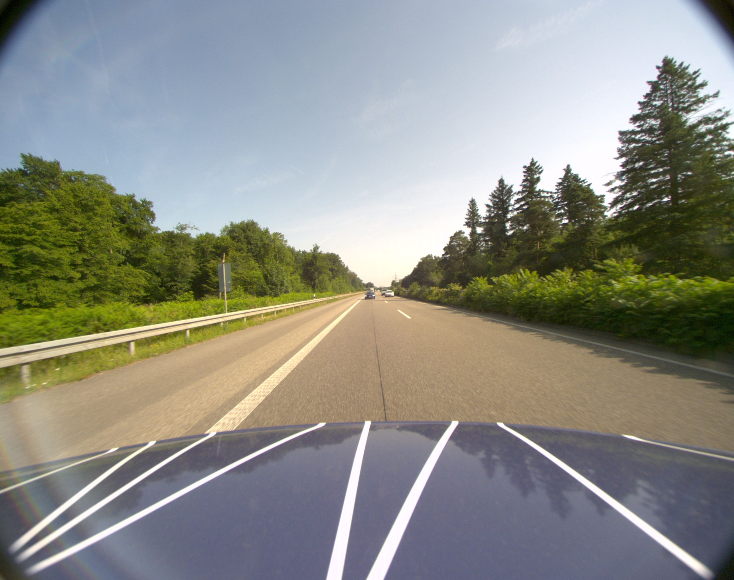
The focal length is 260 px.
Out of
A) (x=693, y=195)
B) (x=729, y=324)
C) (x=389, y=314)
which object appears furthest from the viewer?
(x=693, y=195)

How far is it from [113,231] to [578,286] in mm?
50256

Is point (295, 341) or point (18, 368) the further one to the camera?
point (295, 341)

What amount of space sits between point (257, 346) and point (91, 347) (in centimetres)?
364

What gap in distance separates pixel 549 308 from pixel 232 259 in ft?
186

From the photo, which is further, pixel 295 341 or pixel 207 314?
pixel 207 314

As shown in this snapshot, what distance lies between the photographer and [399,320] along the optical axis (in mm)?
13564

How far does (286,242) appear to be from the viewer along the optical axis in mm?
69390

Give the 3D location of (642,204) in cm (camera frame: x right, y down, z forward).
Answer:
(3123, -1004, 2940)

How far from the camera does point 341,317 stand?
1637 centimetres

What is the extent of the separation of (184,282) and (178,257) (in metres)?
5.04

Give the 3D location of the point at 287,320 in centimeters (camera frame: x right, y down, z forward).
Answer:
(-493, 166, 1575)

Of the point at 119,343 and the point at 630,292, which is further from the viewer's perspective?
the point at 630,292

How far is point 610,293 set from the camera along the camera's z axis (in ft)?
25.1

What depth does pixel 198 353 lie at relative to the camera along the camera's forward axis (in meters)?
7.55

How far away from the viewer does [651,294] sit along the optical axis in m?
6.56

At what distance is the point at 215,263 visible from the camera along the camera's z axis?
51.5m

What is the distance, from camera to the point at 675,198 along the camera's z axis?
99.4 feet

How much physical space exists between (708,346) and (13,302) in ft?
110

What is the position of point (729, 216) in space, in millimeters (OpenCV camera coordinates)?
(36869, -7748, 26320)

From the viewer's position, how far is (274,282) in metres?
27.5

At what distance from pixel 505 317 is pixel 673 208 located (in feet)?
101

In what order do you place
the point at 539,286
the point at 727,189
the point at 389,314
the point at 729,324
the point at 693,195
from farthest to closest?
the point at 693,195 > the point at 727,189 > the point at 389,314 > the point at 539,286 > the point at 729,324
